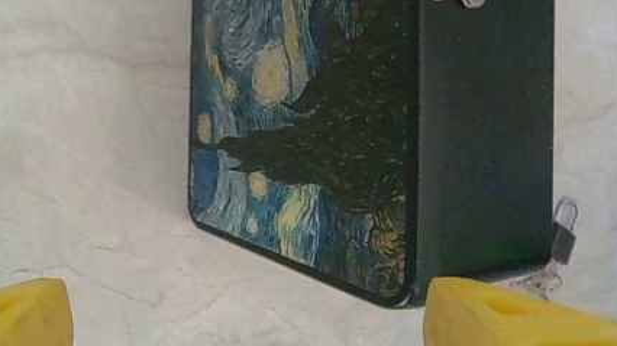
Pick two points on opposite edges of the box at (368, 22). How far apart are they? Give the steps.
Physical size ≈ 18.8 cm
Endpoints: (193, 21), (553, 25)
Size in the image = √((553 − 193)² + (25 − 21)²) = 360 px
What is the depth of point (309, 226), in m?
0.244
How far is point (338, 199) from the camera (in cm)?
22.9
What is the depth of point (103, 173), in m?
0.320
